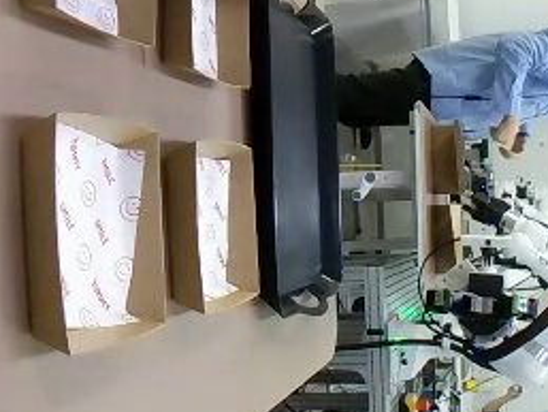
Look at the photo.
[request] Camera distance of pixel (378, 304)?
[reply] 265.4 centimetres
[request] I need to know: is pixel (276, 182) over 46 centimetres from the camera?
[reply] Yes
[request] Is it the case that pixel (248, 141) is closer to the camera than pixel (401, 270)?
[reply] Yes
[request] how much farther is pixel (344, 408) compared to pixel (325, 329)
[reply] 148.6 centimetres
